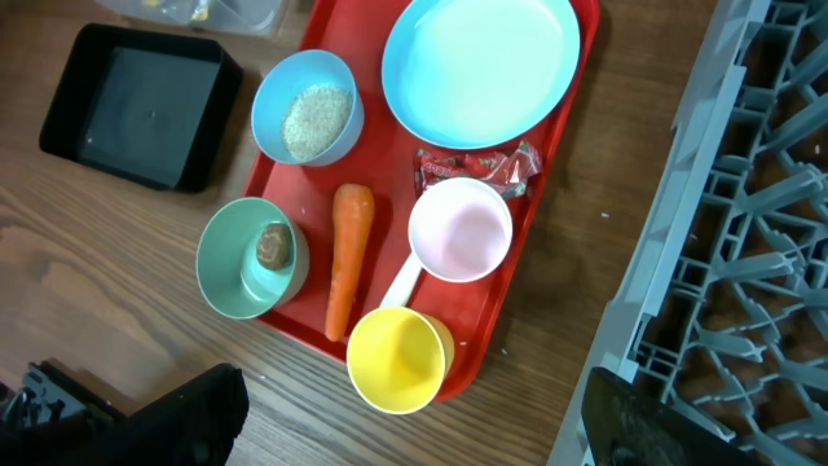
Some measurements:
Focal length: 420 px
Left/right direction to push the red wrapper at <505, 170> to the carrot at <355, 198>: left.
Looking at the image, the yellow cup at <401, 343> is positioned relative to the carrot at <355, 198> in this vertical direction: down.
Relative to the red wrapper at <505, 170>, the yellow cup at <401, 343> is, in the camera's directions, 9 cm left, 15 cm down and 2 cm forward.
